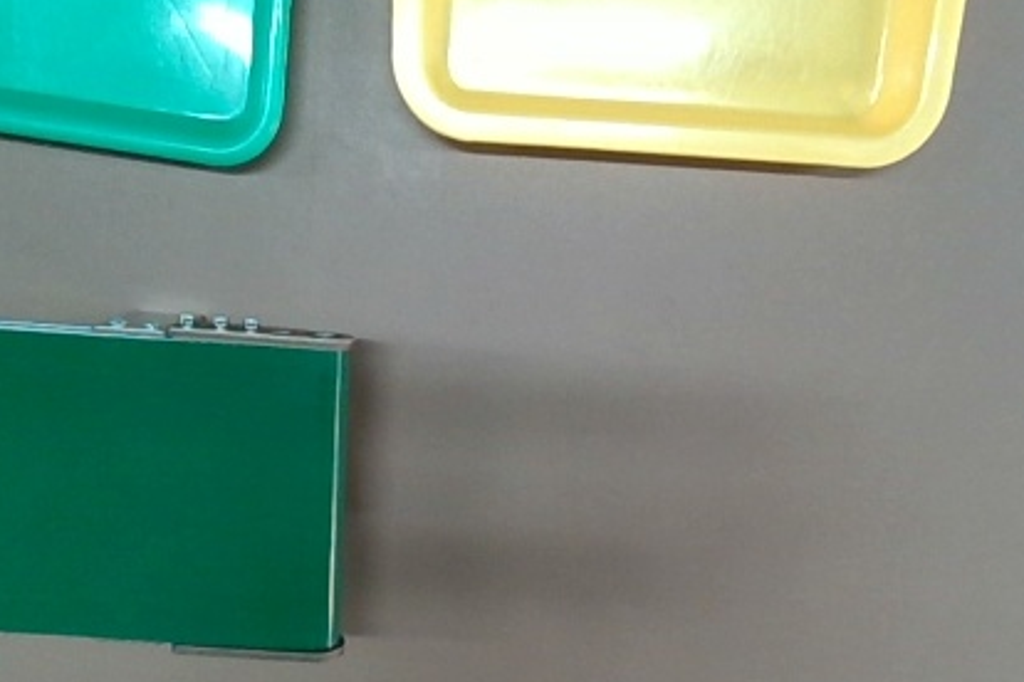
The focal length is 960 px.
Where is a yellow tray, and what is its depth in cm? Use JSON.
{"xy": [688, 16], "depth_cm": 46.2}
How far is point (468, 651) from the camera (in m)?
0.548
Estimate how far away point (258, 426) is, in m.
0.444
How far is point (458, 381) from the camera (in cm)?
50.6
